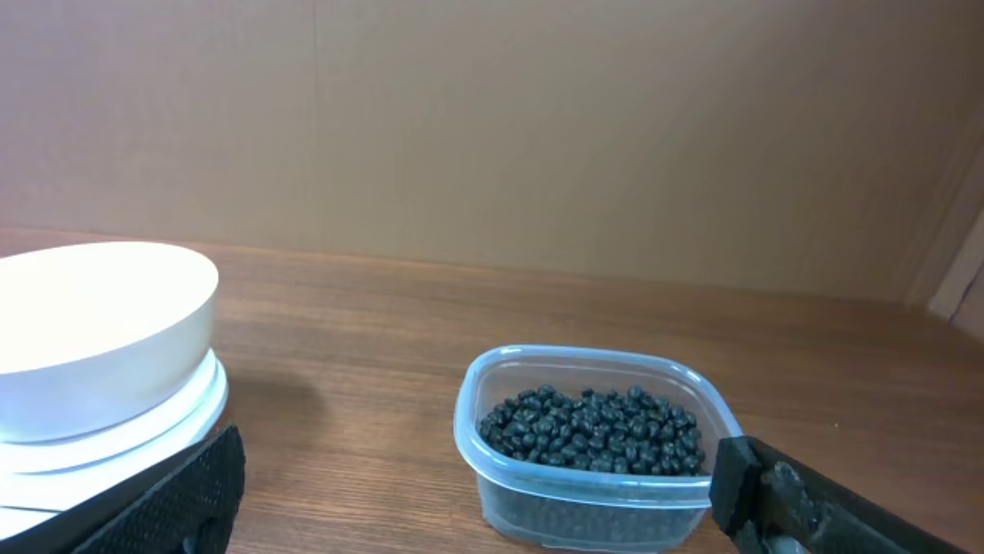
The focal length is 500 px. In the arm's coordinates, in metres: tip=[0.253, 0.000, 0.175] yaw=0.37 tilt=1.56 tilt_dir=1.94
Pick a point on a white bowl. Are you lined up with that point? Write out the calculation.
White bowl: pixel (108, 302)
Going straight down, the gripper lands: below the picture
Error right in the picture ≈ -0.280 m
Error up in the picture ≈ 0.259 m
Picture right, in the arm's axes = (cos(yaw), sin(yaw)) = (cos(0.37), sin(0.37)) = (0.932, 0.362)
Picture up, in the arm's axes = (-sin(yaw), cos(yaw)) = (-0.362, 0.932)
Move = error right × picture right + error up × picture up = -0.280 × (0.932, 0.362) + 0.259 × (-0.362, 0.932) = (-0.355, 0.140) m
New position = tip + move = (0.253, 0.000) + (-0.355, 0.140) = (-0.102, 0.140) m
Length of the move = √((-0.355)² + 0.140²) = 0.382 m
Lined up (within 0.02 m)? 0.382 ≥ 0.02, so no
